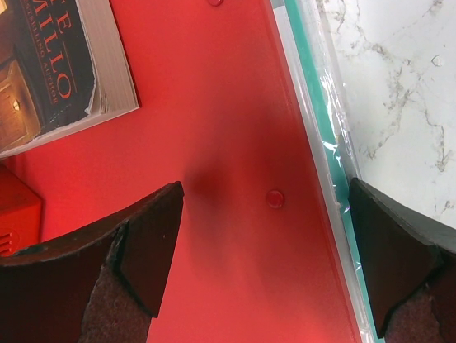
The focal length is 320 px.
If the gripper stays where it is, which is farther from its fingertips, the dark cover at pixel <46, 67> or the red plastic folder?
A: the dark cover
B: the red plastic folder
A: the dark cover
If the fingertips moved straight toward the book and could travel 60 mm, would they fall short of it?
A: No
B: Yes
B: Yes
